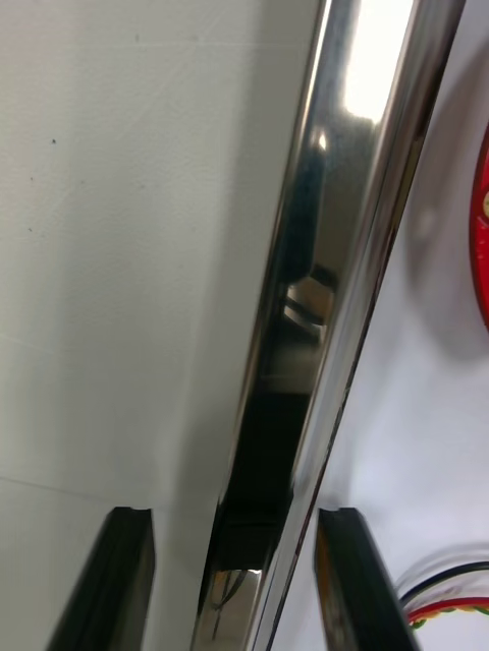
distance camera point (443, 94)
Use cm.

7 cm.

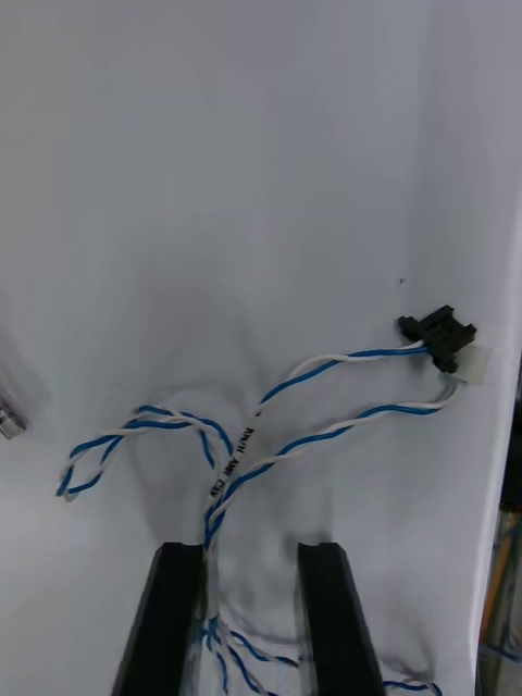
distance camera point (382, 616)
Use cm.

11 cm.

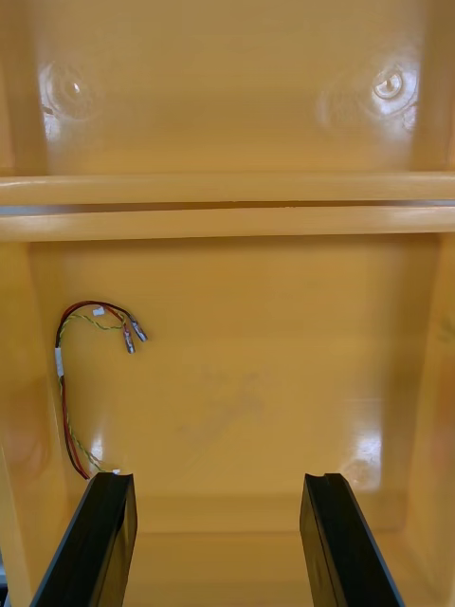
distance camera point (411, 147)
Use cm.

26 cm.

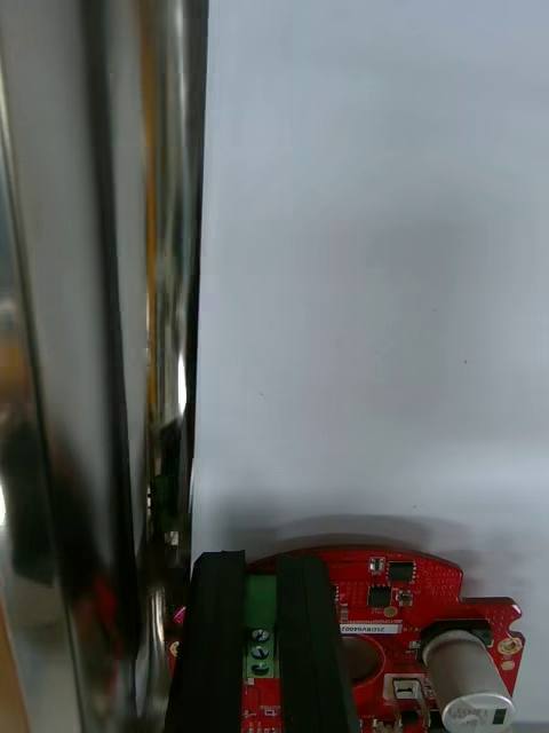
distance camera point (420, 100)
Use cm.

7 cm.

